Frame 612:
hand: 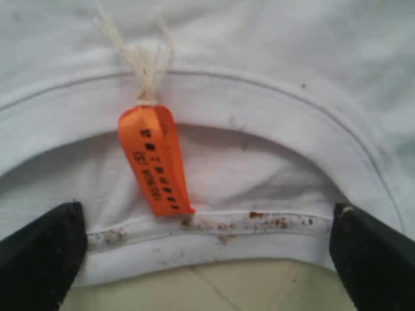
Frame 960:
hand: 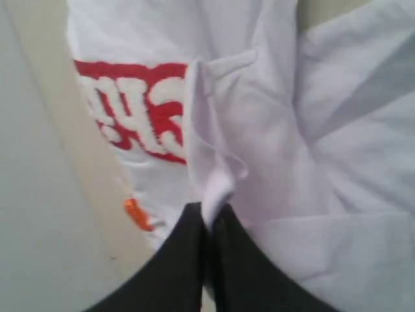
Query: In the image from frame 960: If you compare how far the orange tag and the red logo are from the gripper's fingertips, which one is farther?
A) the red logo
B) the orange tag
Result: B) the orange tag
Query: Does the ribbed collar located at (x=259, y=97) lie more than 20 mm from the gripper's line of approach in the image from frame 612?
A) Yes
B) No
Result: A) Yes
